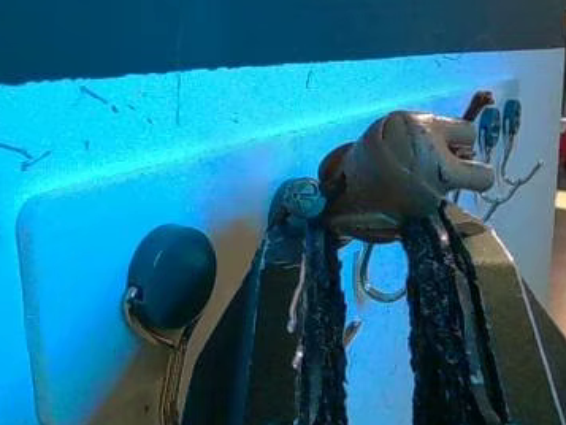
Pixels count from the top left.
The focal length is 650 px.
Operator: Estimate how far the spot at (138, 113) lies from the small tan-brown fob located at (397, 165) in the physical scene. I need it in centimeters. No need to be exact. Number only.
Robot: 4
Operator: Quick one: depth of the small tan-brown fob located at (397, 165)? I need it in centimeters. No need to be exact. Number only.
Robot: 10
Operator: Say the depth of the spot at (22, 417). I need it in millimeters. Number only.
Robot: 88
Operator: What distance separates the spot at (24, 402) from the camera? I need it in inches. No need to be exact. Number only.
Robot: 3
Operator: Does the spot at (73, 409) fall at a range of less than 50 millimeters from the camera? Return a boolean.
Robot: false
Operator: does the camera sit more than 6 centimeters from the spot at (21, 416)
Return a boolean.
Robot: true
